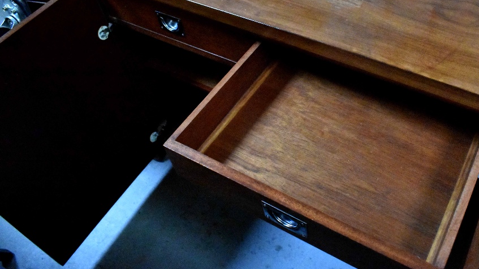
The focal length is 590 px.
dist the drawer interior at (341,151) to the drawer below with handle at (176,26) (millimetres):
437
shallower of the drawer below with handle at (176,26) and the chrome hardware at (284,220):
chrome hardware
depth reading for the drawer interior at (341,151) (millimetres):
1017
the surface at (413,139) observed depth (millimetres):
1024
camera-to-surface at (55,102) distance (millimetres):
1206
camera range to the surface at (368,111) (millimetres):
1067
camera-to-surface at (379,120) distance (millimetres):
1054
